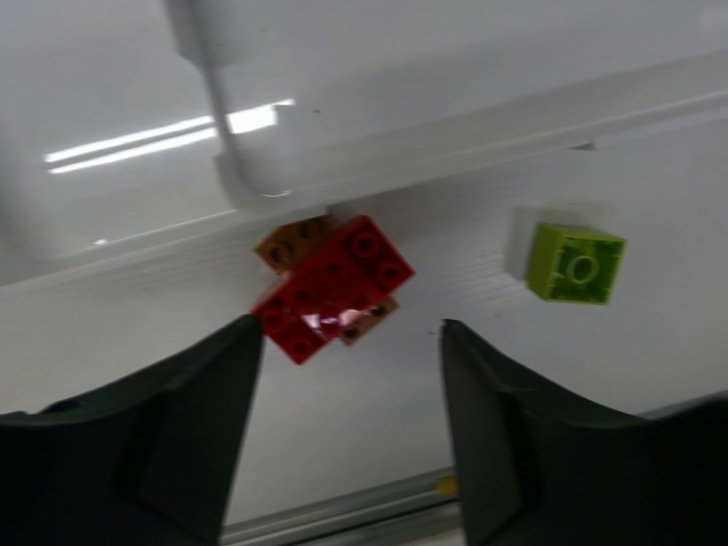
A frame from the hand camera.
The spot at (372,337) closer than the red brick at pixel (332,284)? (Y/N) N
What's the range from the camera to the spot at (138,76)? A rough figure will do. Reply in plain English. That's 7 in.
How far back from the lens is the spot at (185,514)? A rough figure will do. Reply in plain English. Roughly 4 in.
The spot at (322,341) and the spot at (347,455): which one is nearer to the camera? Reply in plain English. Pretty sure it's the spot at (322,341).
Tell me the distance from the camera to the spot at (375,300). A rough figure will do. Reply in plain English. Around 7 in.
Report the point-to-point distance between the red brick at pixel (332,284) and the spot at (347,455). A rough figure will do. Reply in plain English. approx 4 in
